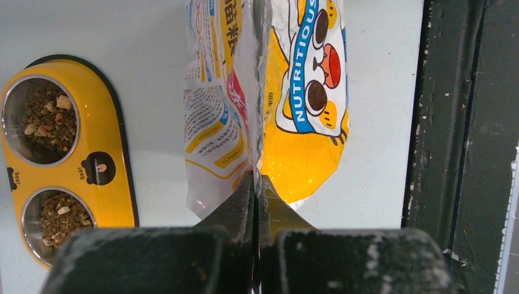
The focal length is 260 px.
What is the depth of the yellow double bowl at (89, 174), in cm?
40.1
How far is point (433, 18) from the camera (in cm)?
33.0
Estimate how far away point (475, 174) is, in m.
0.342
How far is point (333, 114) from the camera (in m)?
0.205
